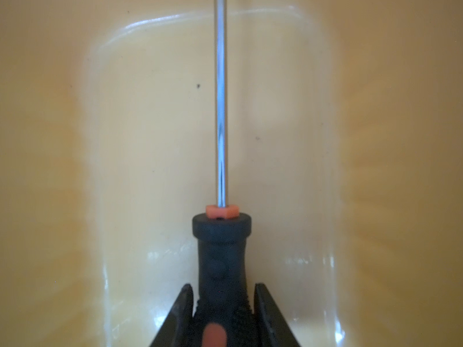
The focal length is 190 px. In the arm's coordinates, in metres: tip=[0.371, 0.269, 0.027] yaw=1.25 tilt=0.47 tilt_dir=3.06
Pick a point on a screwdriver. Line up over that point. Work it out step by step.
Screwdriver: at (220, 227)
Spot straight below the gripper: (222, 291)
Offset right in the image ≈ 0.001 m
Offset up in the image ≈ 0.033 m
Image right, in the arm's axes = (cos(yaw), sin(yaw)) = (cos(1.25), sin(1.25)) = (0.315, 0.949)
Image up, in the arm's axes = (-sin(yaw), cos(yaw)) = (-0.949, 0.315)
Move = offset right × image right + offset up × image up = 0.001 × (0.315, 0.949) + 0.033 × (-0.949, 0.315) = (-0.031, 0.011) m
New position = tip + move = (0.371, 0.269) + (-0.031, 0.011) = (0.340, 0.280) m
Distance to move = √((-0.031)² + 0.011²) = 0.033 m
Lined up to begin with (within 0.02 m)? 0.033 ≥ 0.02, so no
